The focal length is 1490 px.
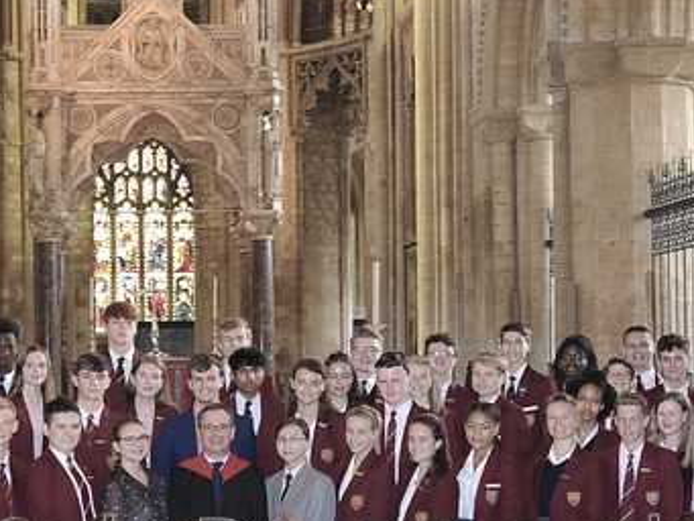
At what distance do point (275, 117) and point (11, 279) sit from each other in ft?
25.7

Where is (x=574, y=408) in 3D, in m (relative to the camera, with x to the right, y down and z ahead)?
(1.00, 0.66, 6.80)

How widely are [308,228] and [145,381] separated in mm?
23005

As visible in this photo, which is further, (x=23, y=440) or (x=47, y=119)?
(x=47, y=119)

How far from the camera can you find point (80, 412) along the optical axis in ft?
21.8

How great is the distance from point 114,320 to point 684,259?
8372mm

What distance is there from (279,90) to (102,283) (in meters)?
8.37

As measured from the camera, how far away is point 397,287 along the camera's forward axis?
24.2 m

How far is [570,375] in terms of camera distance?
334 inches

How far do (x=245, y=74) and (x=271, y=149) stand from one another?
1.24 meters

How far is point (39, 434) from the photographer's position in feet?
22.9

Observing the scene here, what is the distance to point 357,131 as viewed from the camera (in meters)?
29.9

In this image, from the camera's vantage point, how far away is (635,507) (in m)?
6.67

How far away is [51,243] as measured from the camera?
2203cm

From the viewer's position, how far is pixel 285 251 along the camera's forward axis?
29.1 m

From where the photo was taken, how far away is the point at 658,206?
571 inches

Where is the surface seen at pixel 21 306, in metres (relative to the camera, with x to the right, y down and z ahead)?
(-6.14, 0.85, 27.74)

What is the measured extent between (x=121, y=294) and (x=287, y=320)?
347 centimetres

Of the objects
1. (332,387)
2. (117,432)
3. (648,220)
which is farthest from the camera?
(648,220)

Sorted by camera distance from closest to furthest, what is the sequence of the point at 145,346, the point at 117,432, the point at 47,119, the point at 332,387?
the point at 117,432, the point at 332,387, the point at 47,119, the point at 145,346

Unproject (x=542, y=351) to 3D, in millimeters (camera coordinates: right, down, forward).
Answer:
(2230, 1056, 17616)

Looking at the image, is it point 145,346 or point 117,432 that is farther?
point 145,346

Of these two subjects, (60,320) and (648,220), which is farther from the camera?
(60,320)
